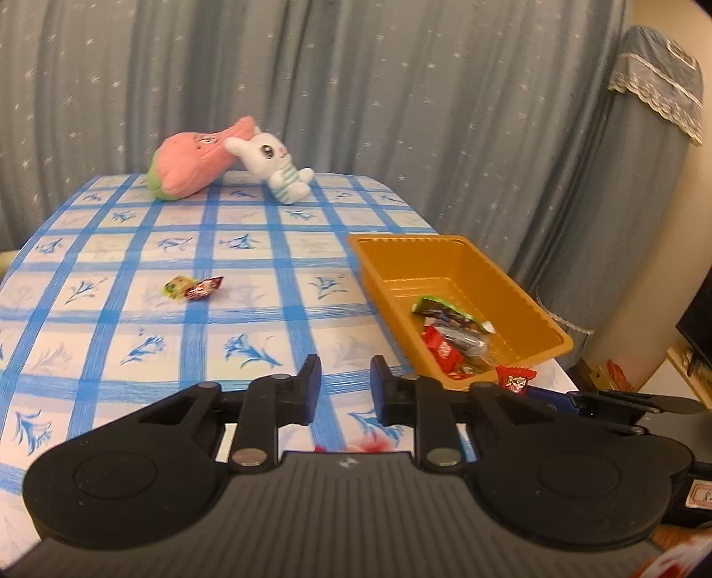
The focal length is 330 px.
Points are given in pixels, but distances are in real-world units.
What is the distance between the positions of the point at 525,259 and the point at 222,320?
1.350 meters

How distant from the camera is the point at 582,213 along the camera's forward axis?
102.7 centimetres

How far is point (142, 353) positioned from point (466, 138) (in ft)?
3.594

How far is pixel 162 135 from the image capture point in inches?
27.67

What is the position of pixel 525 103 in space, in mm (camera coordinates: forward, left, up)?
(914, -621, 620)

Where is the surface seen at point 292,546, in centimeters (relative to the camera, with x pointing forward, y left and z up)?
(3.8, 0.8, -4.0)

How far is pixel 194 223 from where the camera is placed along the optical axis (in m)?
0.521

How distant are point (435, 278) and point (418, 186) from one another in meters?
0.567

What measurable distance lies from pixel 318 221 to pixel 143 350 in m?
0.394

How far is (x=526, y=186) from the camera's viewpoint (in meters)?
1.065

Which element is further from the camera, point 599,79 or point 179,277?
point 599,79

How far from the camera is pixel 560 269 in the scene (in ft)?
3.766

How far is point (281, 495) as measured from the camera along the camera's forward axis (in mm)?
49

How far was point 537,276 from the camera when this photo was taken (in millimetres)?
1362

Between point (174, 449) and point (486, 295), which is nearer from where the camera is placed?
point (174, 449)

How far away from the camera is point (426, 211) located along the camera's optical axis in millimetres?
1073

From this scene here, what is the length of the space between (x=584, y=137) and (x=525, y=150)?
339 mm

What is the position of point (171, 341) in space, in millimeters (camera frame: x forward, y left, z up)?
(317, 188, -64)

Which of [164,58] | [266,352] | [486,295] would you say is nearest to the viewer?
[266,352]

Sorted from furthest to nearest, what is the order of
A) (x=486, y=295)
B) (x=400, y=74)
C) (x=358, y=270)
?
(x=400, y=74)
(x=358, y=270)
(x=486, y=295)

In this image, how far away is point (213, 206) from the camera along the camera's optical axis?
1.939ft

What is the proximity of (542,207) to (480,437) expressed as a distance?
1.416 meters

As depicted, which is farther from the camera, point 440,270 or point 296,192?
point 296,192
